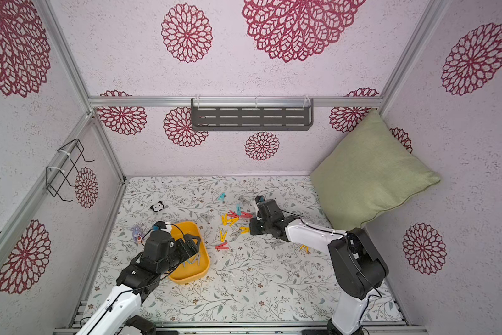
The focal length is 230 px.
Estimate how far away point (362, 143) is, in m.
0.930
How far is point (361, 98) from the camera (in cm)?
96.7
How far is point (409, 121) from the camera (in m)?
0.846
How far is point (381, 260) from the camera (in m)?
0.514
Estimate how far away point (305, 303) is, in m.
0.840
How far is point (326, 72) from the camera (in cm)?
88.6
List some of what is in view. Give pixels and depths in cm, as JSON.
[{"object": "black white plush toy", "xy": [157, 207], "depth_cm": 108.9}, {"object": "green pillow", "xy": [371, 171], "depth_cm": 86.5}, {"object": "yellow clothespin pair", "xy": [225, 220], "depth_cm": 105.1}]
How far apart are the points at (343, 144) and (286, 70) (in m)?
0.429
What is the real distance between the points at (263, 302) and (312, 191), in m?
0.621
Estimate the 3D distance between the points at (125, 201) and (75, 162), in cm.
33.8
